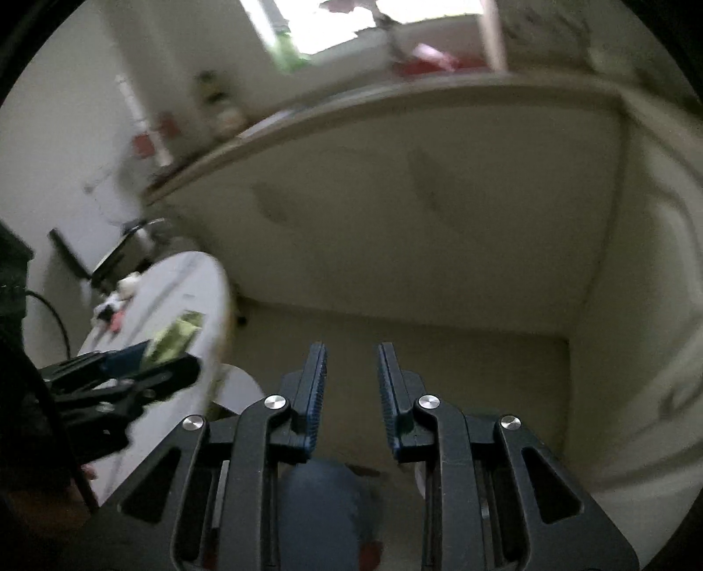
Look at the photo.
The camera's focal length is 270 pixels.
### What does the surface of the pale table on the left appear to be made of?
It appears to be made of white marble or a material patterned to resemble it.

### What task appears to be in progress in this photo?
A gripper on the left appears to be handling a small yellow-green item near the table, although the exact purpose is unclear.

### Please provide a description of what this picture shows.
The picture is a blurry wrist-camera view of an indoor room, with open dark gripper jaws in the foreground, a rounded pale table and another dark gripper holding a yellow-green item on the left, and a long ledge beneath a bright window in the background.

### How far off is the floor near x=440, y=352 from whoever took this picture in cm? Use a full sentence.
From the viewpoint of this photo, the floor near x=440, y=352 is 81.0 centimetres away.

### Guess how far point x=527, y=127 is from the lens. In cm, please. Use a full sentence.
The camera is separated from point x=527, y=127 by 31.8 centimetres.

